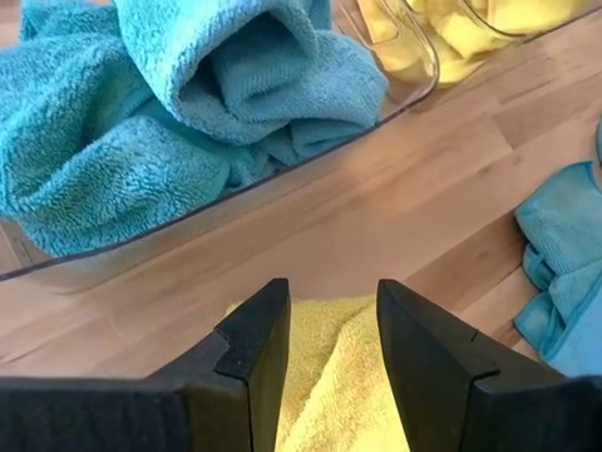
Distance of the loose yellow towel located at (324, 376) from the gripper fingertips? -> About 14.1 cm.
